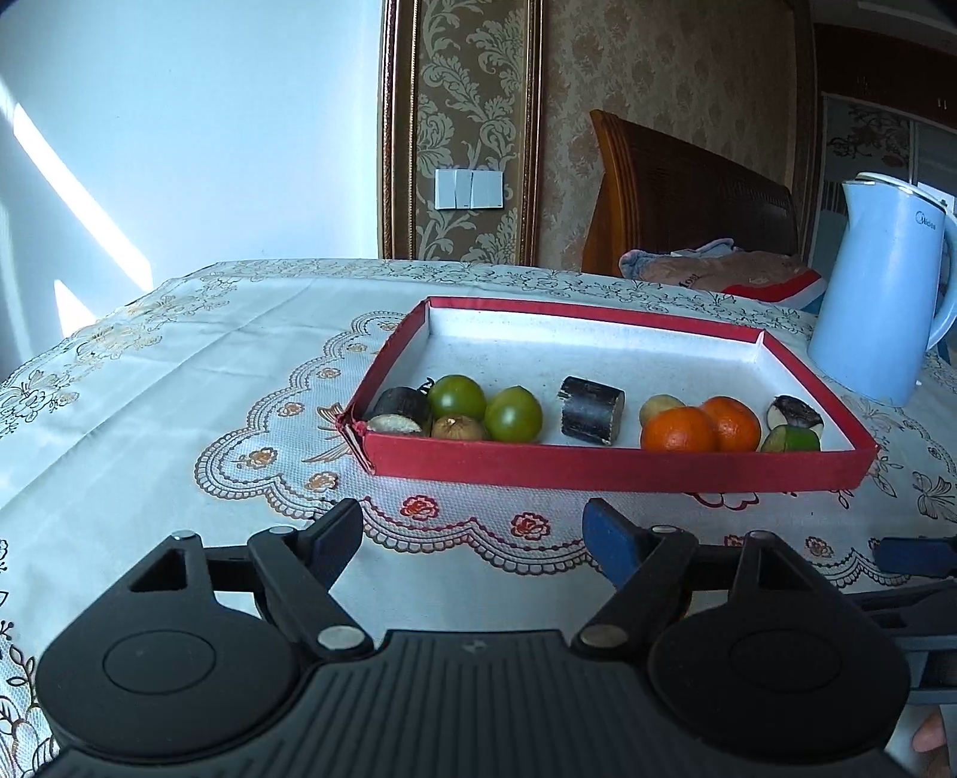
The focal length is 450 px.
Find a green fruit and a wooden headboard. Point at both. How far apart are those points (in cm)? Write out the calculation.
Green fruit: at (513, 414), depth ~ 22.7 cm
Wooden headboard: at (669, 195), depth ~ 119.4 cm
Difference in the image plane ~ 86.5 cm
Depth difference = 119.4 - 22.7 = 96.7 cm
Distance = sqrt(difference in the image plane**2 + depth difference**2) = sqrt(86.5**2 + 96.7**2) = 129.7 cm
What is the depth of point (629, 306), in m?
0.485
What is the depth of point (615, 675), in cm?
5.1
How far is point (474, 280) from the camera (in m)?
0.546
